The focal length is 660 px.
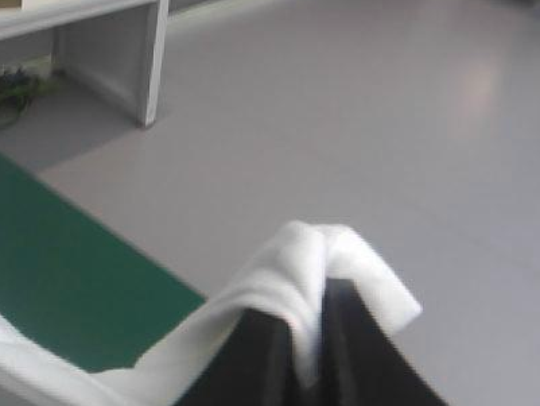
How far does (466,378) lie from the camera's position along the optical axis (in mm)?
1878

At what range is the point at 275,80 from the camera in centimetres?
325.3

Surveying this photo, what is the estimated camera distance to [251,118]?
2898 mm

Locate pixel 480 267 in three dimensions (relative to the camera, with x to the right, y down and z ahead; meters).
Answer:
(0.727, 0.223, 2.310)

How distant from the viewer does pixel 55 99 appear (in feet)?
8.953

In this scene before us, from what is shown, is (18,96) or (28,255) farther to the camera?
(18,96)

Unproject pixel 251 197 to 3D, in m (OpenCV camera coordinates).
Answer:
(-0.068, -0.020, 2.414)

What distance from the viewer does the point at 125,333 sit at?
80.8 centimetres

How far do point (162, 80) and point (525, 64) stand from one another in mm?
2391

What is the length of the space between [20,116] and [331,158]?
1223 mm

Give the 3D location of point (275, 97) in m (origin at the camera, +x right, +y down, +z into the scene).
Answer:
(0.025, -0.493, 3.093)

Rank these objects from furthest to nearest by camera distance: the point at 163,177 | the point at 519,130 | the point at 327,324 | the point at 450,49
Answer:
the point at 450,49 > the point at 519,130 > the point at 163,177 > the point at 327,324

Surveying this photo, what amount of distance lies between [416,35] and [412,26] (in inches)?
6.64

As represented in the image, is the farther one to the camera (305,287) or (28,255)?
(28,255)

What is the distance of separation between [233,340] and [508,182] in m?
2.939

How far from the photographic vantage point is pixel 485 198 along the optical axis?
269.6 centimetres

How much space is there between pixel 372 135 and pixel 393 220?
62.5 cm

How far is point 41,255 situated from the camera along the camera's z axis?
34.79 inches

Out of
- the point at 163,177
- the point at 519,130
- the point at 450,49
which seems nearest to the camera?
the point at 163,177

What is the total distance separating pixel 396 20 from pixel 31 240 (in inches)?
150.38

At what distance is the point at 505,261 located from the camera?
2.376 m

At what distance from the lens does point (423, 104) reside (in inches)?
131.60
